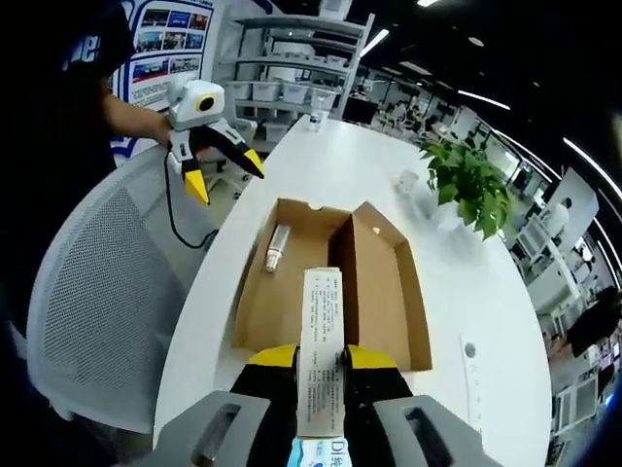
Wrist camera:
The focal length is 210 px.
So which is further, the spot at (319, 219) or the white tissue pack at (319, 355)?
The spot at (319, 219).

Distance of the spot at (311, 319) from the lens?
5.0 inches.

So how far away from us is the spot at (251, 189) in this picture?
21.3 inches.

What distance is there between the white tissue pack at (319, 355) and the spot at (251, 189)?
20.7 inches.

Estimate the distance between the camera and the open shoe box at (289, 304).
13.5 inches.

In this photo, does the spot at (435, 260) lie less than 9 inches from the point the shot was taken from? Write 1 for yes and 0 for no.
0

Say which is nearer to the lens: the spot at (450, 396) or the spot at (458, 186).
The spot at (450, 396).

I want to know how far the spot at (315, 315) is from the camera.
5.1 inches.

